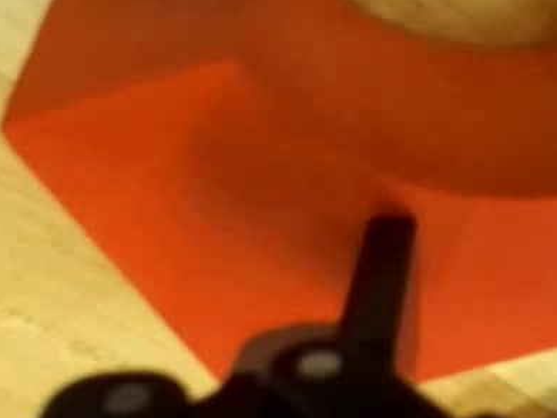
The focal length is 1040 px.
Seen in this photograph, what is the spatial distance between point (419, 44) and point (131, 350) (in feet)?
0.348

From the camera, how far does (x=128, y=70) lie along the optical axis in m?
0.147

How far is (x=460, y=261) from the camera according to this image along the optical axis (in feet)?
0.499

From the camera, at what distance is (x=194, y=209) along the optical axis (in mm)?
157

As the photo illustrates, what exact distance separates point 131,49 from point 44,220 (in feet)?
0.240

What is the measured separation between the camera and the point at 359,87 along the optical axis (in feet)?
0.519

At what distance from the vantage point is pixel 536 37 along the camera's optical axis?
6.73 inches

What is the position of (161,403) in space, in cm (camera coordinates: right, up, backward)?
(-1.1, -1.9, -11.0)

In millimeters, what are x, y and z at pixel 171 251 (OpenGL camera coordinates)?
(-15, -6, -163)

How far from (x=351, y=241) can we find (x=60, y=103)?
44 mm

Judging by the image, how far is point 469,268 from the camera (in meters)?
0.153

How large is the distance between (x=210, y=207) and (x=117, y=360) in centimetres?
9.9

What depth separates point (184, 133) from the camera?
148 millimetres

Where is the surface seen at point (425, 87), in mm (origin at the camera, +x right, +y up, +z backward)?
(23, 19, -164)

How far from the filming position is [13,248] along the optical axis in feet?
0.729

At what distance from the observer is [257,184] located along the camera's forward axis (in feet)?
0.499
